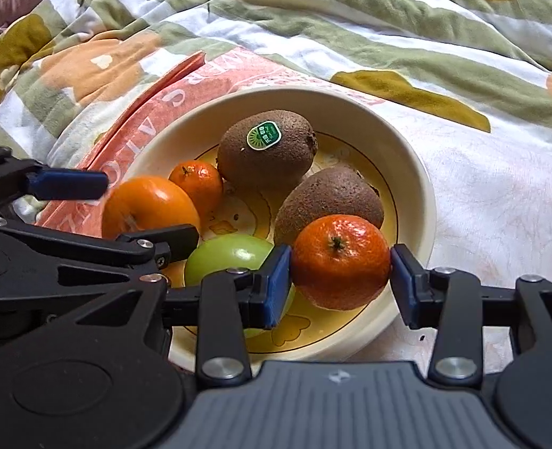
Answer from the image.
**distance from camera to the spot at pixel [532, 228] in millimeters?**
Approximately 214 mm.

**distance from camera to the spot at pixel [321, 259] in millimeters?**
Approximately 130 mm.

**distance from camera to the spot at pixel [68, 144] in millimeters?**
Approximately 634 mm.

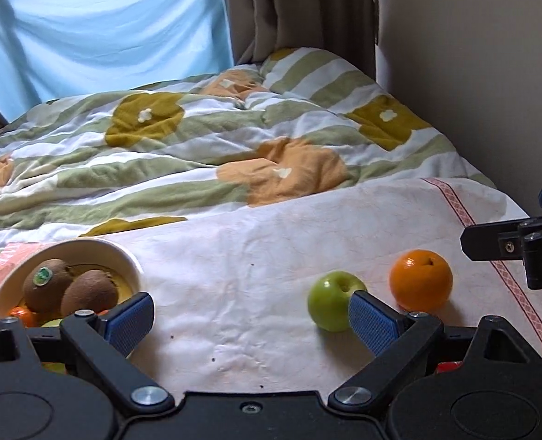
**distance from camera to the spot at pixel [426, 15] in millimeters?**
Approximately 939 mm.

**distance from camera to the spot at pixel [362, 352] in millimeters?**
Approximately 277 mm.

**distance from camera to the spot at pixel [15, 435] in millimeters?**
Approximately 36 mm.

